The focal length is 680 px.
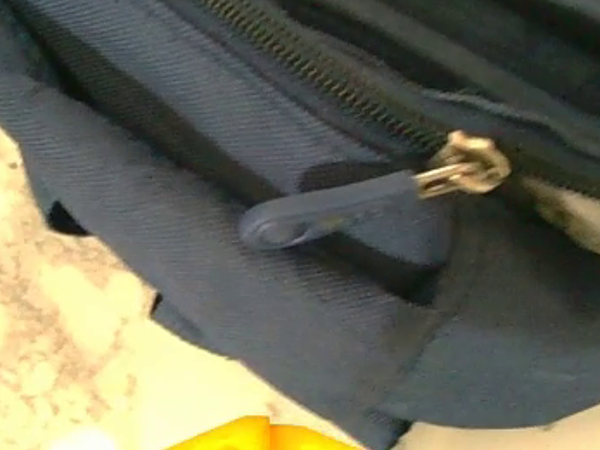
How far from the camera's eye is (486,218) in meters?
0.13

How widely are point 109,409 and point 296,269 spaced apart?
93mm

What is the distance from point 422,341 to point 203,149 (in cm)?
5.5

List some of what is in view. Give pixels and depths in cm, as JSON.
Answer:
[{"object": "slider", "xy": [464, 165], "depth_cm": 11.4}, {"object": "bag", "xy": [234, 70], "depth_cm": 12.0}]

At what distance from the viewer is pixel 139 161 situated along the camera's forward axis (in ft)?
0.44

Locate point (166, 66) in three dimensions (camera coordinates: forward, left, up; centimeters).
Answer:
(12.6, 2.5, 3.0)

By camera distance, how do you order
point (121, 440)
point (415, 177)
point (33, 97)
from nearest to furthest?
point (415, 177), point (33, 97), point (121, 440)

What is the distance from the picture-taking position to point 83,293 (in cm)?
21.2

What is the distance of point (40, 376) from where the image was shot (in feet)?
0.64

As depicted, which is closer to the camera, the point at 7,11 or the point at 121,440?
the point at 7,11

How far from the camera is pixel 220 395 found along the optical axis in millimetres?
195

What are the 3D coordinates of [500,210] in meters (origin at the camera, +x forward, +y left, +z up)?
(0.131, -0.038, 0.003)

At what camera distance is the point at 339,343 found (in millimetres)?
132

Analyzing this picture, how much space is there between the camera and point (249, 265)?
5.11 inches

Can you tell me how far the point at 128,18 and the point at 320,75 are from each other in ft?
0.13

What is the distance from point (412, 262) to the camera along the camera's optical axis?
0.13 m

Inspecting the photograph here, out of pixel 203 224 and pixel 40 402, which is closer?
pixel 203 224

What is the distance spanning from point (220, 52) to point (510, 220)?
6.3cm
